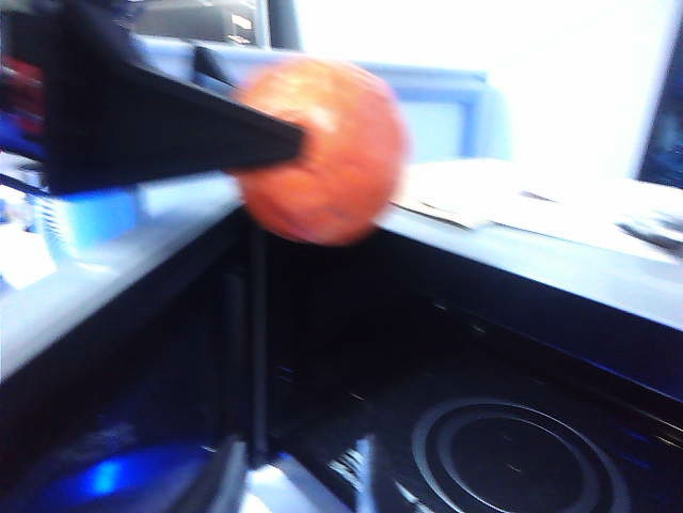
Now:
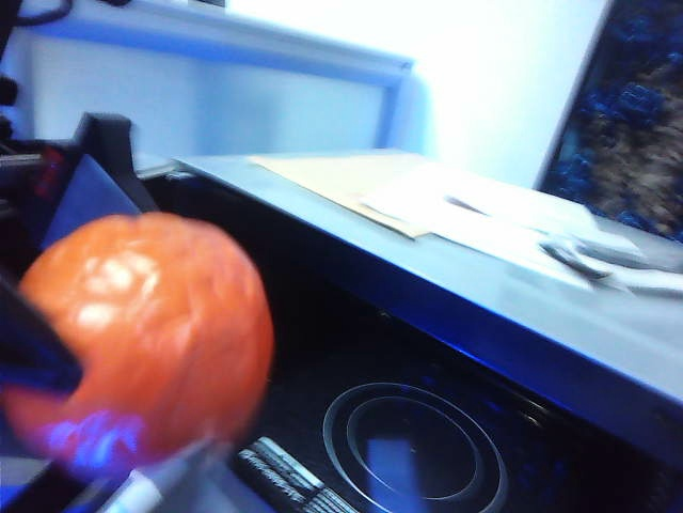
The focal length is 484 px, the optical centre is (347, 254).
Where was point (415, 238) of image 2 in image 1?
[472, 227]
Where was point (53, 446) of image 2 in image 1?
moved
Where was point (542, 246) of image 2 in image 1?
[618, 225]
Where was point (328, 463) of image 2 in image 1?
[421, 479]
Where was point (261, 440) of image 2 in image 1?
[350, 453]
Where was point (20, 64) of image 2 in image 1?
hidden
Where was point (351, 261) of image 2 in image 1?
[407, 255]
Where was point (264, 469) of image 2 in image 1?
[353, 481]
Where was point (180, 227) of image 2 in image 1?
moved
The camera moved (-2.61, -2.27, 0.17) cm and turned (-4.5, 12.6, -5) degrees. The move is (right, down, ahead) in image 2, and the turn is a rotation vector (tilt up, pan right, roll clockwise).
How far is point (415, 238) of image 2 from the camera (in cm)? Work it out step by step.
In image 1: (472, 227)
Lens distortion: small
Corrected for the turn = (472, 227) rotated by (4.5, -12.6, 5) degrees = (367, 196)
Parallax in x = 367 − 415 = -48 px
Pixels from centre = 367 − 347 = 20 px
Depth = (focal length × move right − pixels from centre × move ahead) / parallax = (484 × (-2.61) − 20 × 0.17) / (-48) = (-1263.24 − 3.4) / (-48) = -1266.64 / (-48) = 26.4 cm
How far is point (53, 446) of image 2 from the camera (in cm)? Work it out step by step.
In image 1: it moved, so can't triangulate
Depth by eye ≈ 12.1 cm
